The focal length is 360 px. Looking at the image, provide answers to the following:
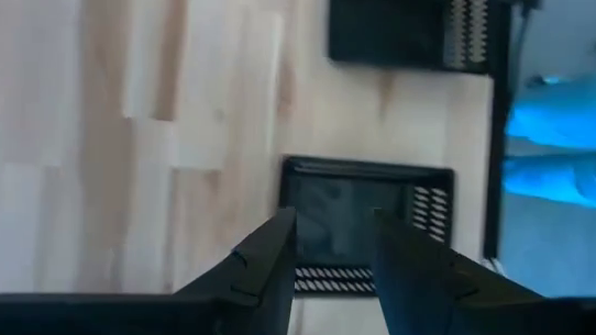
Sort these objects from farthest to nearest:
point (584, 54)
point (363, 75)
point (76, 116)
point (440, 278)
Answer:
point (584, 54), point (363, 75), point (76, 116), point (440, 278)

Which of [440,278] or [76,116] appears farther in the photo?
[76,116]

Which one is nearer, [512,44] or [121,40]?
[121,40]

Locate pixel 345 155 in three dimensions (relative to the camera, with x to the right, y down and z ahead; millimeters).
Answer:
(47, -12, 349)

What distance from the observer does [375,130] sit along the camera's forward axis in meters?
0.354

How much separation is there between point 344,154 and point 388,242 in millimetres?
267

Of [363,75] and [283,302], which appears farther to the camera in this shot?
[363,75]

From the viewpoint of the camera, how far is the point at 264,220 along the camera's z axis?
333 mm

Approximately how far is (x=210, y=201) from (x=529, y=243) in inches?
55.15

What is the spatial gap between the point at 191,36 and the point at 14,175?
0.187m

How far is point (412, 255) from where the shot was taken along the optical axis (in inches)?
2.90

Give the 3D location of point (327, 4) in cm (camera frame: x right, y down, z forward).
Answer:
(2.9, -15.9, 34.5)

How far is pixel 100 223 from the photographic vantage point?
1.008 ft

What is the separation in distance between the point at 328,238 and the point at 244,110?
5.73 inches

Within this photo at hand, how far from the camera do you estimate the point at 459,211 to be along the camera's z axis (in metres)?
0.371

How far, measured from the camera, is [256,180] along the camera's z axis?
1.089ft

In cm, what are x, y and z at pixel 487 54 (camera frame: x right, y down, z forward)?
(17.5, -10.4, 32.0)

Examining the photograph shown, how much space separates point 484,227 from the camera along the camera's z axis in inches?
14.82

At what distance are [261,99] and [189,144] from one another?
77 mm

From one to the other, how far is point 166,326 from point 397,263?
5.8cm

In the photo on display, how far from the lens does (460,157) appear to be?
371mm

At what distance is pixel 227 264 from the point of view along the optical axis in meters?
0.070

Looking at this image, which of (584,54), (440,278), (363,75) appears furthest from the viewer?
(584,54)
